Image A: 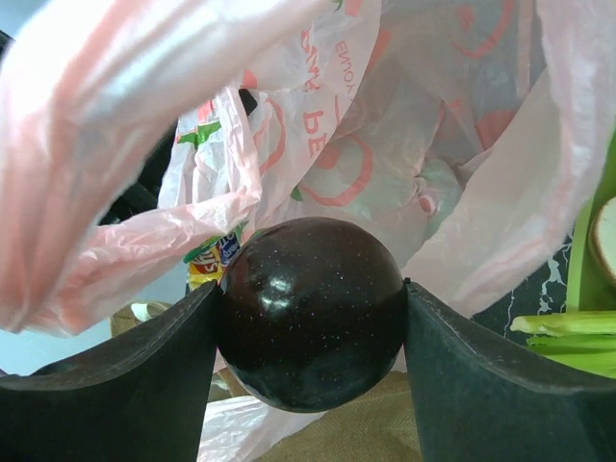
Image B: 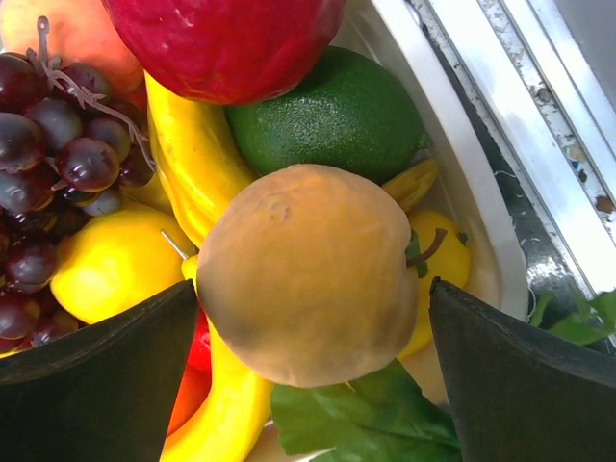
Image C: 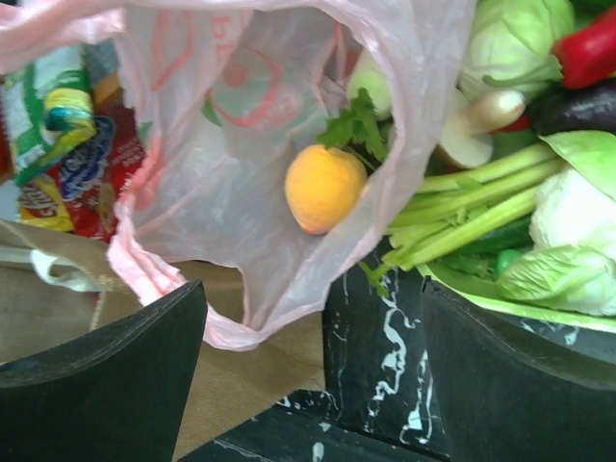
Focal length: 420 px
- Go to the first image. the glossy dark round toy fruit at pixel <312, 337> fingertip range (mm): 35
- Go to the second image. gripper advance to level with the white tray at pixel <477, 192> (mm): 20
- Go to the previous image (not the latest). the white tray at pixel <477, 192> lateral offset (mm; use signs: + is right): +57
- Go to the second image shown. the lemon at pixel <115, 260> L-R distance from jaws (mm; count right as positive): -91
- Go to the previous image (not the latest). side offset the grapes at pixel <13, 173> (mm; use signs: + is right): -107
